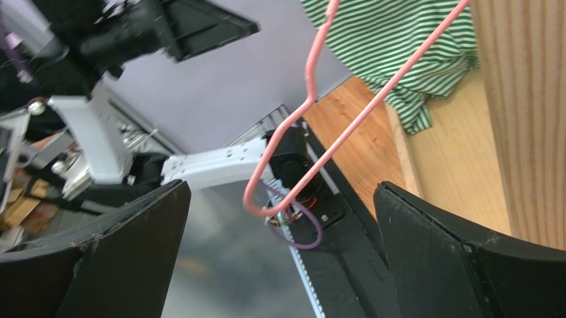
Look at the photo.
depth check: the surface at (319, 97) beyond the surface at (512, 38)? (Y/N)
Y
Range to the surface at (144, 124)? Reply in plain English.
Depth: 77.0 centimeters.
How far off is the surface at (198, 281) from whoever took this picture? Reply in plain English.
Estimated at 66.3 centimeters.
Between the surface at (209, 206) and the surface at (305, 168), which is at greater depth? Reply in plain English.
That's the surface at (209, 206).
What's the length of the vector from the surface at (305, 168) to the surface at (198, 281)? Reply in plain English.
Around 33.3 centimeters, point to point.
